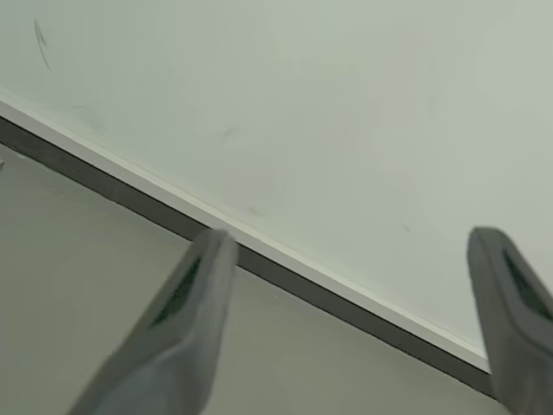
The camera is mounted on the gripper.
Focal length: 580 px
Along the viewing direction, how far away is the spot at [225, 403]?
70.9 cm
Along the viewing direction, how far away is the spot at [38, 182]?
84.8 cm
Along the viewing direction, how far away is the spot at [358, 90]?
72.6 cm
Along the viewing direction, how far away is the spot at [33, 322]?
68.3 cm
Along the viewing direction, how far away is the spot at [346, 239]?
84.6 cm
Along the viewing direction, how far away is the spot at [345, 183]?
79.8 cm
